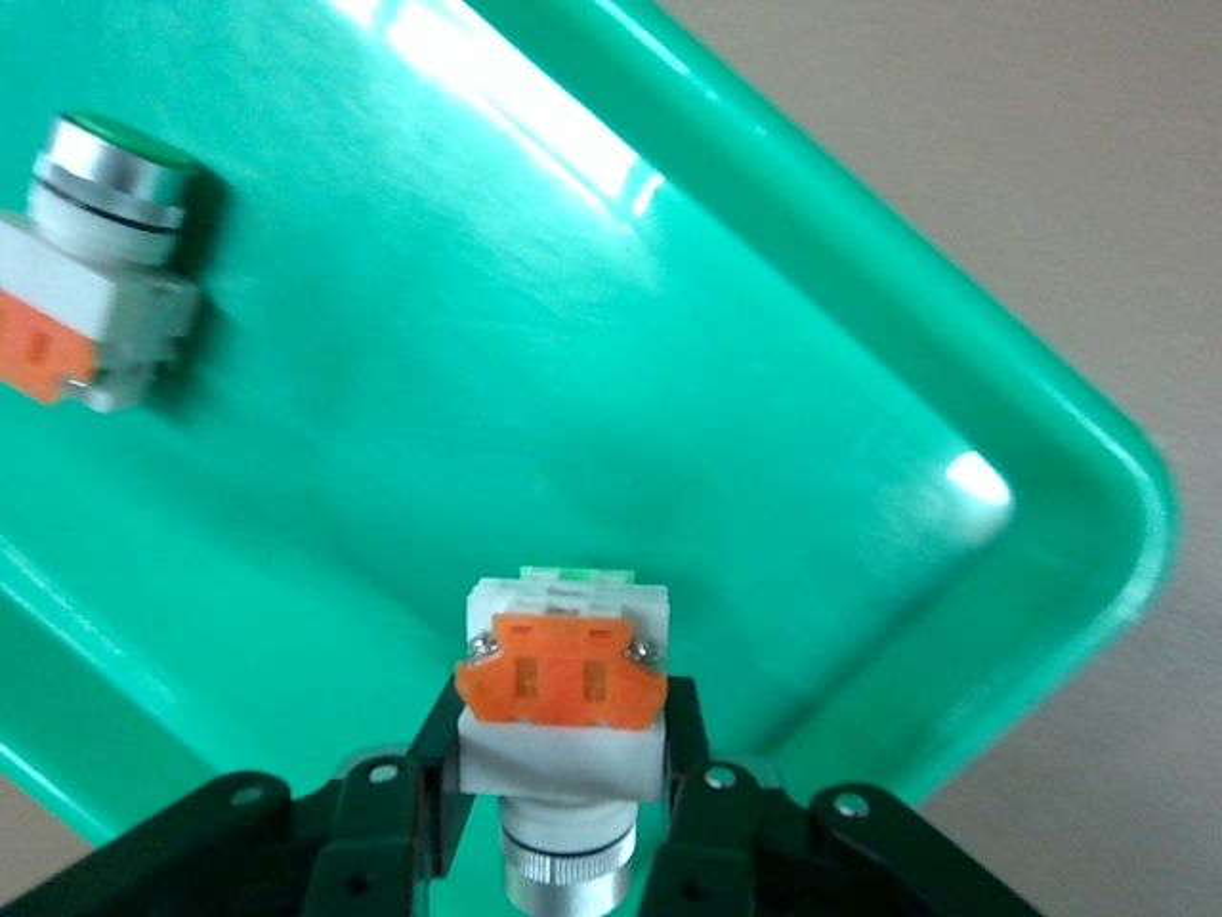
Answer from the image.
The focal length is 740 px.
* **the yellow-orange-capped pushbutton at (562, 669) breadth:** 2.0 centimetres
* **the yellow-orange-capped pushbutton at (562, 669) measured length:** 3.6 centimetres
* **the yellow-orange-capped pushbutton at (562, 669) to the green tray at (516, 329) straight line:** 8.7 centimetres
